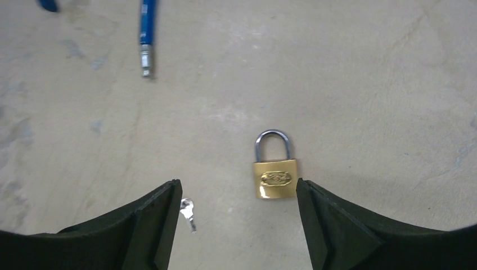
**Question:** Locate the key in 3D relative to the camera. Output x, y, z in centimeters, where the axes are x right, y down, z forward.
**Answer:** (-5.2, 7.8, 23.9)

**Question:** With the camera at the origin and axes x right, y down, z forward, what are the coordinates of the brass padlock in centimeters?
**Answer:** (2.8, 3.0, 20.5)

